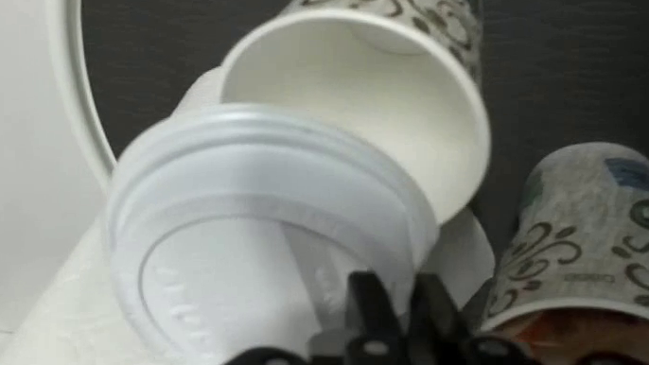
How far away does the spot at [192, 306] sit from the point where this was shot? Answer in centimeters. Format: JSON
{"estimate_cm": 16.4}
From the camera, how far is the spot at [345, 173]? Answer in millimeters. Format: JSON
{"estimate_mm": 150}
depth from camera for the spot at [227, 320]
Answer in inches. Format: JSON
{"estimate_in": 6.5}
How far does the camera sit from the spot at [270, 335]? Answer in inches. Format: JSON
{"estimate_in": 6.5}
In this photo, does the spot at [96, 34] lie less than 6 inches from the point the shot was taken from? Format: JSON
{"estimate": false}
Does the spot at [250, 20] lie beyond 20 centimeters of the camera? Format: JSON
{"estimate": true}
